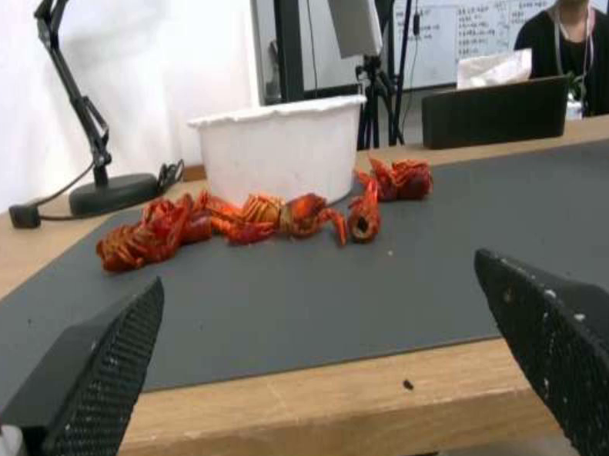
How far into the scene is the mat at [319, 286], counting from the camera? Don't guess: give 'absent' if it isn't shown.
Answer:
0.262 m
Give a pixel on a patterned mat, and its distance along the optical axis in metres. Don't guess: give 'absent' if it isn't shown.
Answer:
absent
